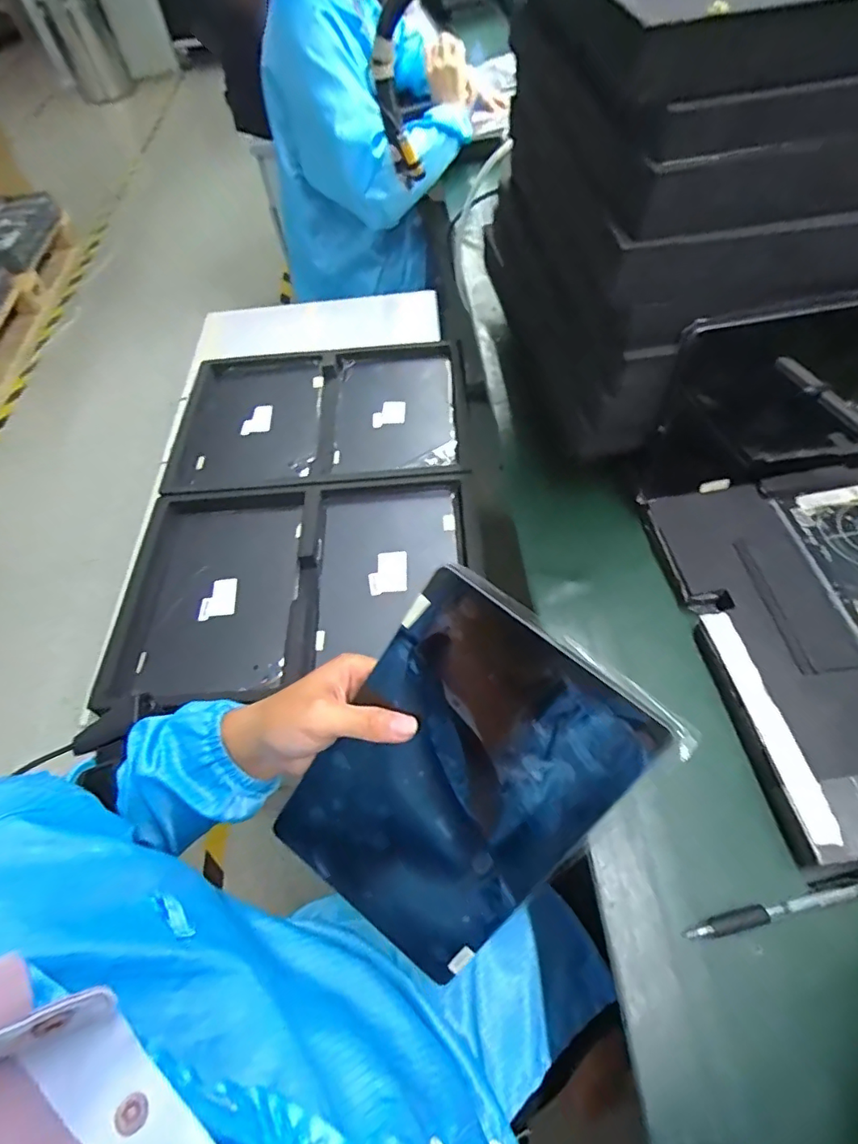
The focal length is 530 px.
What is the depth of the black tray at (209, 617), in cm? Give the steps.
Edge pixels: (172, 497), (172, 708)
Physical size ≈ 25.5 cm
Apparent size = 708 − 497 = 211 px
Distance = focal length × physical size / apparent size = 530 × 25.5 / 211 = 64.1 cm
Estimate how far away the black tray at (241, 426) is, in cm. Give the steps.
Edge pixels: (178, 430), (319, 430)
Physical size ≈ 21.2 cm
Apparent size = 319 − 178 = 141 px
Distance = focal length × physical size / apparent size = 530 × 21.2 / 141 = 79.7 cm
